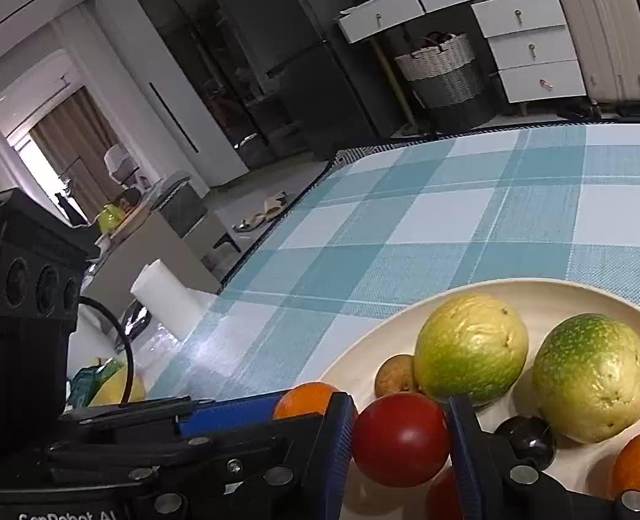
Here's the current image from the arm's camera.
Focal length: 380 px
Find the distance between the dark round fruit at (528, 438) and the camera.
[a] 0.22 m [b] 0.11 m
Answer:
b
Find the distance between the small brown fruit at (395, 374) and the camera.
[a] 0.31 m [b] 0.16 m
Answer:
b
Find the distance between the spot at pixel (183, 419) and the camera.
[a] 0.09 m [b] 0.32 m [c] 0.59 m [d] 0.17 m
Answer:
d
Find the distance between the red tomato at (401, 447) and the camera.
[a] 0.27 m [b] 0.06 m [c] 0.16 m [d] 0.09 m
Answer:
d
Find the distance between the spot at pixel (382, 299) and the camera.
[a] 0.15 m [b] 0.26 m
Answer:
b
